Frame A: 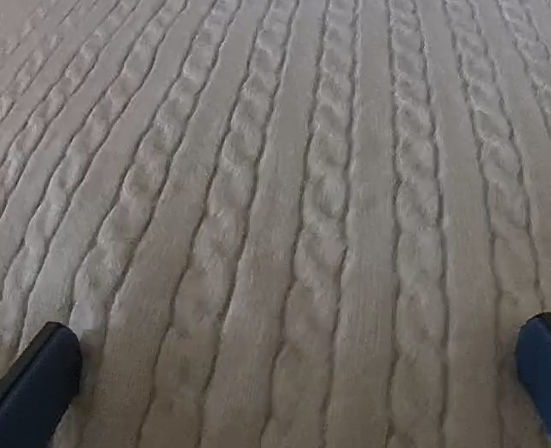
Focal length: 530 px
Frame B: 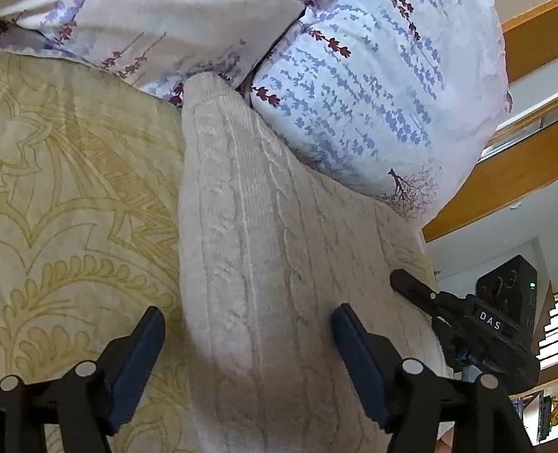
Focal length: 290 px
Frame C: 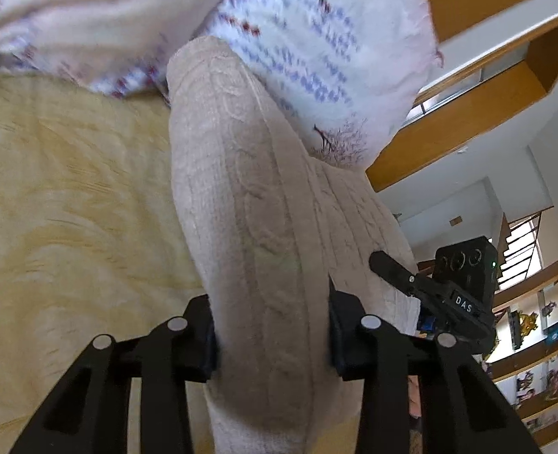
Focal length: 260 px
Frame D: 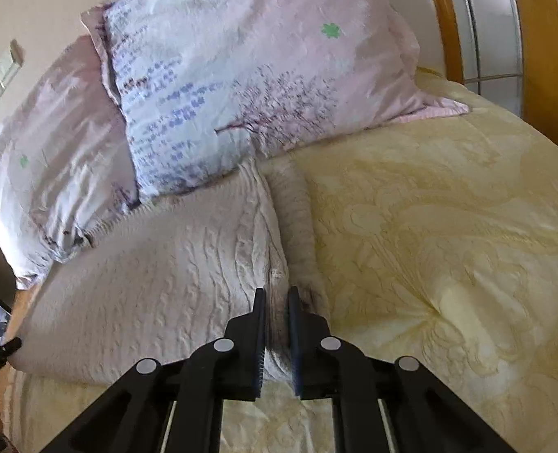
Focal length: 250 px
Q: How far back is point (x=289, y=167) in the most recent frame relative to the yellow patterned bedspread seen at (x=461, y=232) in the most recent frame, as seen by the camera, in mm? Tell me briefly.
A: Around 91 mm deeper.
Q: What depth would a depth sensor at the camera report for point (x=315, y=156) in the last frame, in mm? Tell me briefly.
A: Approximately 282 mm.
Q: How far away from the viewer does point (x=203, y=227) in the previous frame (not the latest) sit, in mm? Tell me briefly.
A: Estimated at 95 mm.
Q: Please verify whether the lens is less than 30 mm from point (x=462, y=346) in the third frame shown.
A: Nope.
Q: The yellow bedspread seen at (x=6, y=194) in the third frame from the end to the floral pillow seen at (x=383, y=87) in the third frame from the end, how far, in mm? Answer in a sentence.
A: The distance is about 263 mm.
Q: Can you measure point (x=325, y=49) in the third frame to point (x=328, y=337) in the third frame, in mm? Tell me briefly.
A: approx 254 mm
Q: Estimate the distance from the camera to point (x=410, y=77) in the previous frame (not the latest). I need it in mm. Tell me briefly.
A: Depth: 317 mm.
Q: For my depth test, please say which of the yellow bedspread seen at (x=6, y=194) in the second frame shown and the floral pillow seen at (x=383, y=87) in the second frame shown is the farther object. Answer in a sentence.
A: The floral pillow is farther.
